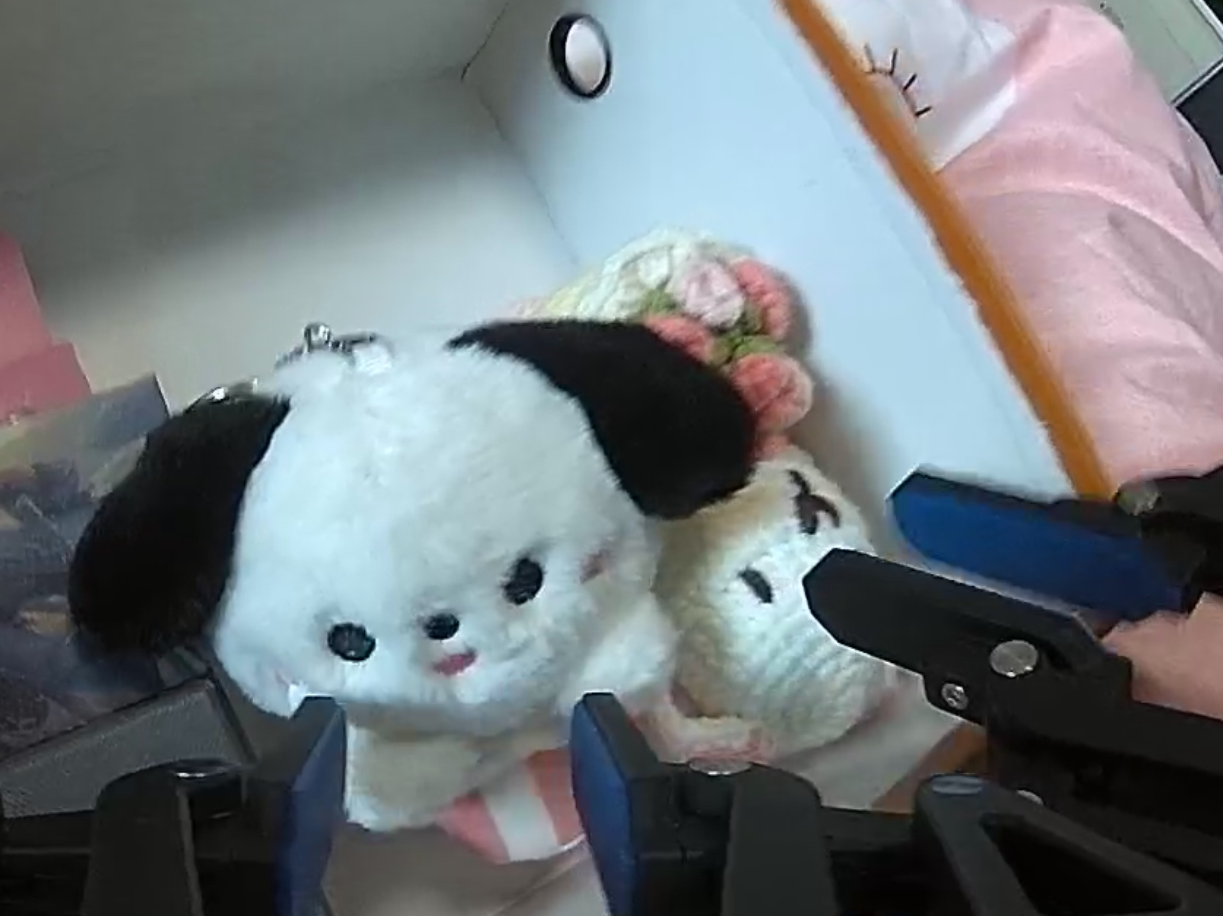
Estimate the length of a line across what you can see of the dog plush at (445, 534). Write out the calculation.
Real span ≈ 8.7 cm
Edges: (239, 392), (670, 689)
Span in the image = sqrt((670 - 239)^2 + (689 - 392)^2) = 523 px
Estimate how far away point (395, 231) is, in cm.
28.8
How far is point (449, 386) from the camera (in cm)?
17.0
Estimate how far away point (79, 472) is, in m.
0.197
